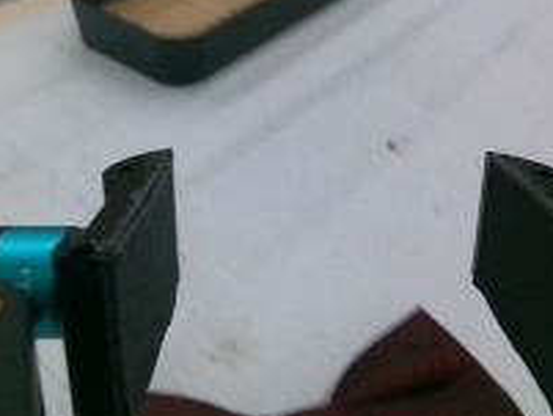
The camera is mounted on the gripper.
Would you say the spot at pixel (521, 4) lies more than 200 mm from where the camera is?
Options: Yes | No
Yes
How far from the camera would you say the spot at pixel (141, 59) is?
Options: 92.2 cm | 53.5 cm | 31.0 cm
31.0 cm
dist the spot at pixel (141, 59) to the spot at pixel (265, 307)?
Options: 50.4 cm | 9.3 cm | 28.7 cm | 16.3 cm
16.3 cm
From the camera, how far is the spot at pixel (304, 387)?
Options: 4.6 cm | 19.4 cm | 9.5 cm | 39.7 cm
19.4 cm
